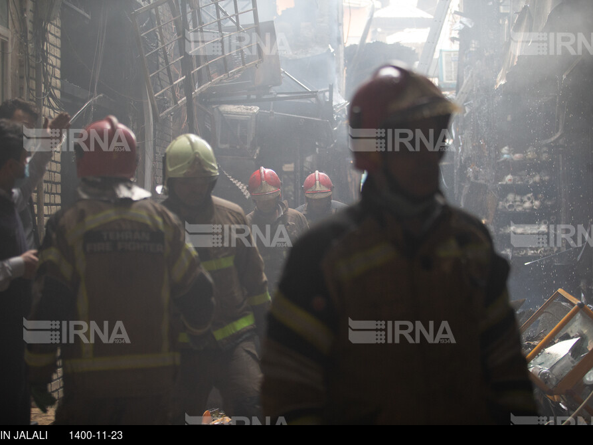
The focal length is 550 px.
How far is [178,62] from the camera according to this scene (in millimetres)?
10815

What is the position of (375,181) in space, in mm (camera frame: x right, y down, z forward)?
(241, -124, 1678)

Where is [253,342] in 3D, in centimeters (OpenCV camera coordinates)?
(-29, 82, 375)

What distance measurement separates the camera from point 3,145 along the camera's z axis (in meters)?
3.17

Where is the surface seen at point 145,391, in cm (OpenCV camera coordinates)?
(-70, 78, 254)

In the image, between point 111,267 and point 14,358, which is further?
point 14,358

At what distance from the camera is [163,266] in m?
2.68

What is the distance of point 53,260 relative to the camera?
8.14ft

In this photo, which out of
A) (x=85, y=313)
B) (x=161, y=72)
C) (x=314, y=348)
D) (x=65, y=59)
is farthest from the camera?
(x=161, y=72)

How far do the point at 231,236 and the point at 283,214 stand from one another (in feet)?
8.59

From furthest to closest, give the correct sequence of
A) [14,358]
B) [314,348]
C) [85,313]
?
1. [14,358]
2. [85,313]
3. [314,348]

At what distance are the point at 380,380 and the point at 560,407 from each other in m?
4.55

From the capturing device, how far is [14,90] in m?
5.26

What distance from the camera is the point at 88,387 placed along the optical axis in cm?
244

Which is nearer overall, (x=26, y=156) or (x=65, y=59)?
(x=26, y=156)

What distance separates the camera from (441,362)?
1.60 metres

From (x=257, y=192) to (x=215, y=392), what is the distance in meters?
2.27

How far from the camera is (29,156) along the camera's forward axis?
3.72 meters

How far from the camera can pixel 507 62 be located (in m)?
14.0

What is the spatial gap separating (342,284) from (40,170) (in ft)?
9.68

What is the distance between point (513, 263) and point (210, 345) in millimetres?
10428

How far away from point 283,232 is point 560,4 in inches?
248

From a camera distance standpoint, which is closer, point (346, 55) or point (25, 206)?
point (25, 206)
